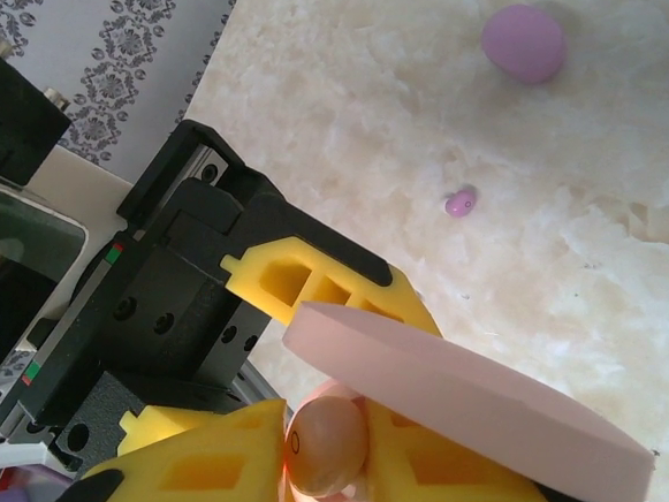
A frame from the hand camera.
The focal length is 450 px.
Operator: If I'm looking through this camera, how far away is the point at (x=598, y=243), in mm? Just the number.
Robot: 289
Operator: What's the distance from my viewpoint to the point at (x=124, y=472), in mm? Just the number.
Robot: 63
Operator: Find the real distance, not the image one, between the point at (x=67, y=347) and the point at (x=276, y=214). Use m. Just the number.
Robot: 0.067
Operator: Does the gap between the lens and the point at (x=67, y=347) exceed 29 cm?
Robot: no
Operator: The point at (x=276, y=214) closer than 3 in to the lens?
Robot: no
